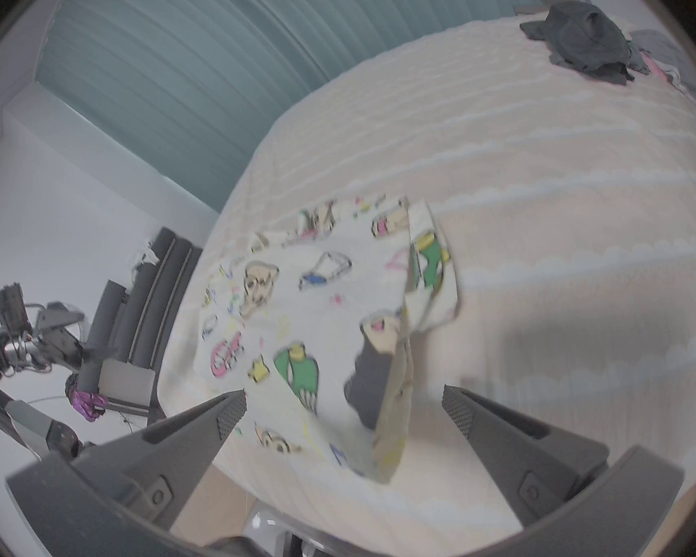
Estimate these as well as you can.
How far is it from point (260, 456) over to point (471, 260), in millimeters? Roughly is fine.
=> Around 264 millimetres.
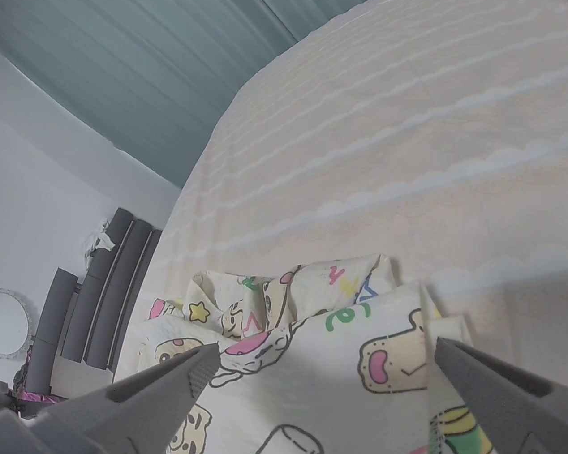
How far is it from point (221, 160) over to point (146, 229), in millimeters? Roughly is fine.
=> Around 1708 millimetres.
